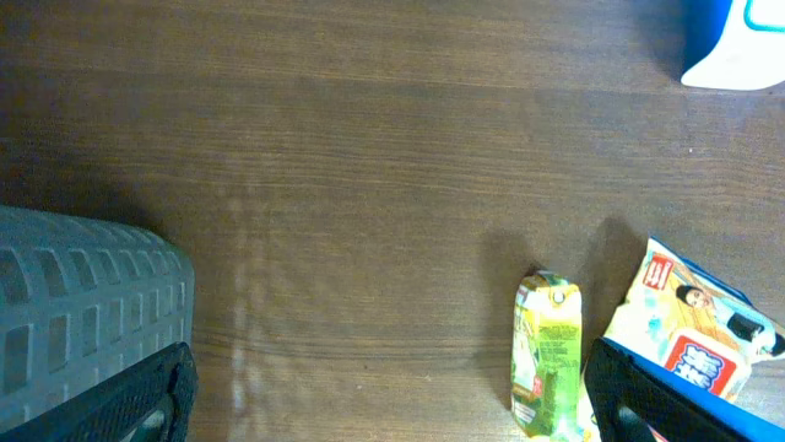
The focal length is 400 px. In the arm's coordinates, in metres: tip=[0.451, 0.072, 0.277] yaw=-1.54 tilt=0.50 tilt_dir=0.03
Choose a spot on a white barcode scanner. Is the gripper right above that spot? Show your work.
White barcode scanner: pixel (734, 57)
Spot straight below the gripper: (392, 270)
Gap right in the picture ≈ 0.295 m
Gap up in the picture ≈ 0.192 m
Picture right, in the arm's axes = (cos(yaw), sin(yaw)) = (cos(-1.54), sin(-1.54)) = (0.031, -1.000)
Picture up, in the arm's axes = (-sin(yaw), cos(yaw)) = (1.000, 0.031)
Move = gap right × picture right + gap up × picture up = 0.295 × (0.031, -1.000) + 0.192 × (1.000, 0.031) = (0.201, -0.289) m
Goal = tip + move = (0.451, 0.072) + (0.201, -0.289) = (0.652, -0.217) m
Distance to move = √(0.201² + (-0.289)²) = 0.352 m
Lined up (within 0.02 m)? 0.352 ≥ 0.02, so no
